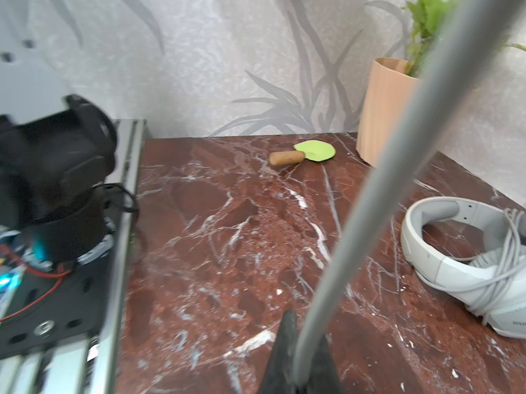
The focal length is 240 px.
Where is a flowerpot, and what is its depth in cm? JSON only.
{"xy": [392, 86], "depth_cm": 42.1}
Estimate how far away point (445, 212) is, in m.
0.39
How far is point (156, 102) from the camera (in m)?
0.51
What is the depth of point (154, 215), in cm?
32.6
